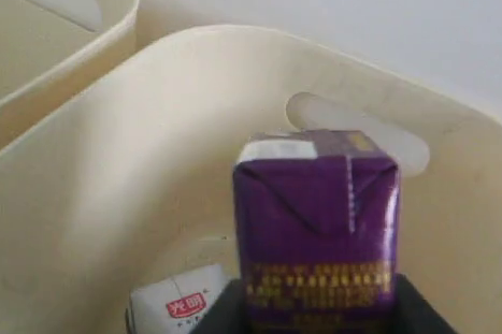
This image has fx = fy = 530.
### How much left-right adjustment before the fingers are lined up with the white carton located at [173, 313] in m? Leave out the unit. Positive means left.
+0.063

### from the fingertips, is the purple carton located at [316, 250] under 0.02 m away
(yes/no)
no

### Tell me how far into the scene the white carton located at [173, 313] sits, measured from the camera. Report lengths in m. Leave out the unit.
0.239

